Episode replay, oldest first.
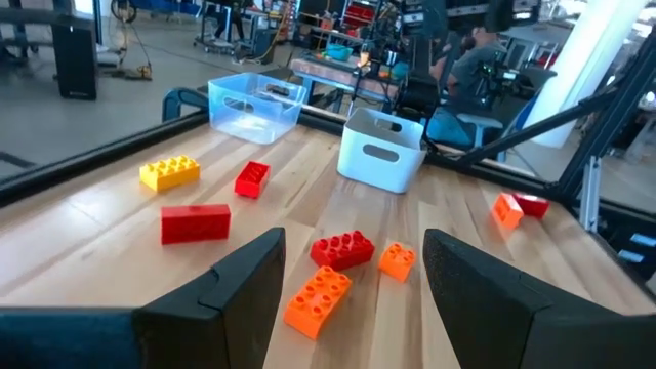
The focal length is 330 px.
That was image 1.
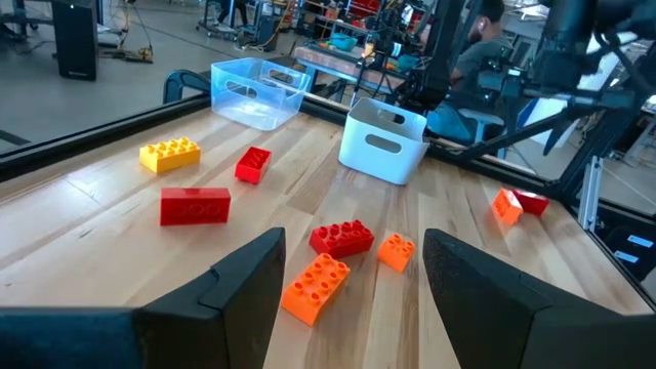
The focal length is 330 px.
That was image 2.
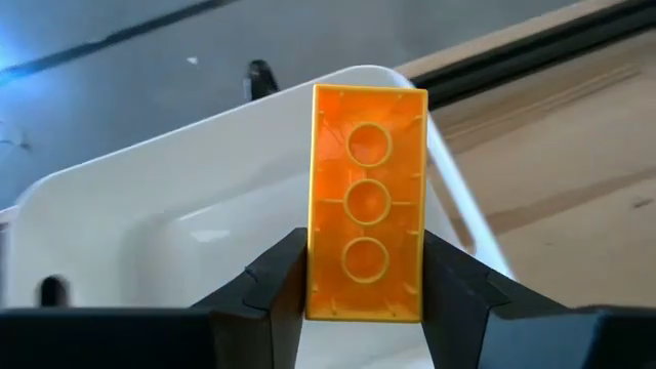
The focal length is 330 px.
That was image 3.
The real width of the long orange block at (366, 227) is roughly 30mm.
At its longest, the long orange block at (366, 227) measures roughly 62mm.
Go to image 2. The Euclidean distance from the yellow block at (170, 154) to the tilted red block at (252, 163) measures 97mm.
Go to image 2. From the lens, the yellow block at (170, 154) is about 395mm away.
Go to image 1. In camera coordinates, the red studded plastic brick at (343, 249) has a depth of 346mm.
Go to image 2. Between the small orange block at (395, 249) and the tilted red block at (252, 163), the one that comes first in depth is the small orange block.
